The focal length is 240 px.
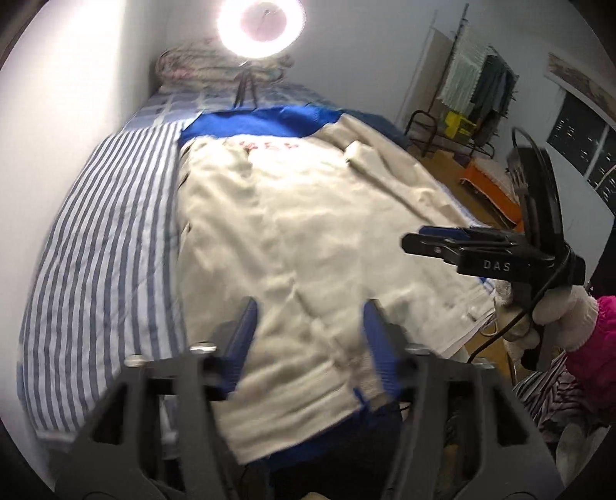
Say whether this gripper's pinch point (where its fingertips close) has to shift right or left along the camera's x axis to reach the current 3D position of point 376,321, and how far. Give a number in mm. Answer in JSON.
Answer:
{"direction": "right", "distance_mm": 31}

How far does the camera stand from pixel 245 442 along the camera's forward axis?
0.141 meters

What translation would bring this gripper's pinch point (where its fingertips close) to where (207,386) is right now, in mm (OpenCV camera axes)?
(-32, 11, -69)

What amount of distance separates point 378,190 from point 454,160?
5.652 ft

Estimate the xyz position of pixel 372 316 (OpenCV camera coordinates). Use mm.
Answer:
(30, 33, 105)

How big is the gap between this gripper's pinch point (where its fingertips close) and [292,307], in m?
0.130

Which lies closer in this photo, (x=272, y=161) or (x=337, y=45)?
(x=272, y=161)

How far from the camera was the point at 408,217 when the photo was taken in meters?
0.396

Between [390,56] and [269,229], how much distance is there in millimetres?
2120

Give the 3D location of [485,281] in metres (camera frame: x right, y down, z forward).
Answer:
(0.338, 0.070, 0.355)

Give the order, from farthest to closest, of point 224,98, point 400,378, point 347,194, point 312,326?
1. point 224,98
2. point 347,194
3. point 312,326
4. point 400,378

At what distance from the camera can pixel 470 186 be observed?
5.031ft

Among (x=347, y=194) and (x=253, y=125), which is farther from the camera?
(x=253, y=125)

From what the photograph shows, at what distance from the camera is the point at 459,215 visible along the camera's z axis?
17.64 inches

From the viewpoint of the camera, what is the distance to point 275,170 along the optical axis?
0.440 m

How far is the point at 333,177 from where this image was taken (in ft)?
1.511

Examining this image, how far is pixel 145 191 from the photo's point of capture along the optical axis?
0.331 meters

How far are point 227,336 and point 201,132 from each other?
551 millimetres

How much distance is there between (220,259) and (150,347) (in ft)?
0.411

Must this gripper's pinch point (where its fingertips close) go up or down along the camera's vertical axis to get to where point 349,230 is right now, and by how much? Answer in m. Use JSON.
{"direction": "up", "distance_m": 0.056}

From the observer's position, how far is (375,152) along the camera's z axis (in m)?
0.520

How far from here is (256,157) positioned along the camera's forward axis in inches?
18.33

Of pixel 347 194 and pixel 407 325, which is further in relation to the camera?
pixel 347 194

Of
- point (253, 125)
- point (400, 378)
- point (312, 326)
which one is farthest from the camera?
point (253, 125)

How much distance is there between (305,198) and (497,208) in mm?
1725

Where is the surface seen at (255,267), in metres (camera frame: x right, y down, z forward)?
(-0.060, 0.027, 0.275)

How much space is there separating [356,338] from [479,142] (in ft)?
9.503
